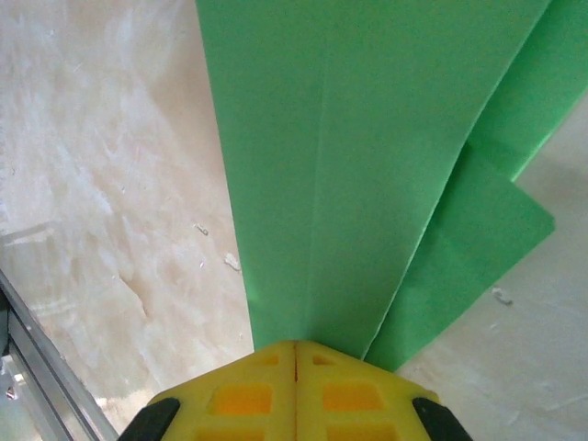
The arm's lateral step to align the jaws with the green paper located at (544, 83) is 3.9 cm right.
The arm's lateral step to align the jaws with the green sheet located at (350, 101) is 1.1 cm right.
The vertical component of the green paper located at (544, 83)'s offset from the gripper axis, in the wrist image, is 6.8 cm up.
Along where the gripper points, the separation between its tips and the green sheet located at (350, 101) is 1.1 cm.
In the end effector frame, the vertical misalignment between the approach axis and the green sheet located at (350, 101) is 6.3 cm up.
